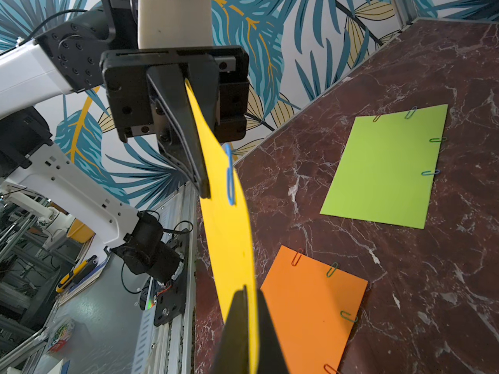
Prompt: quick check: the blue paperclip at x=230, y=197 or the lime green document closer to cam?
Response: the blue paperclip

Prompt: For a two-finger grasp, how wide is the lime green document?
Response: 14.7 cm

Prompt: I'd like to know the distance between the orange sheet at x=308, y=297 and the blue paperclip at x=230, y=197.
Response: 31.7 cm

